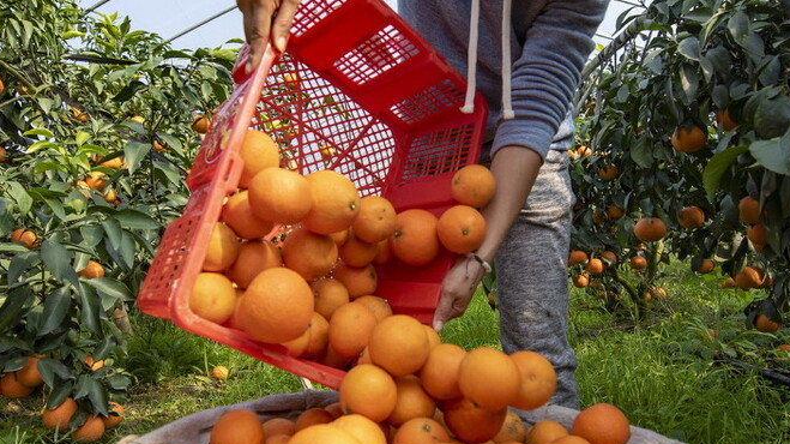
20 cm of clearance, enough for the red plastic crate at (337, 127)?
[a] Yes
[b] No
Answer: b
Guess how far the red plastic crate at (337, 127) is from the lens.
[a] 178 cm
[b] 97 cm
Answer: b
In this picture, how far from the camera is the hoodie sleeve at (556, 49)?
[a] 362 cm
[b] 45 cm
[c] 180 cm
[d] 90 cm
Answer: d
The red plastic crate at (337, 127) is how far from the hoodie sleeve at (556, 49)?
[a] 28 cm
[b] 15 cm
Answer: a
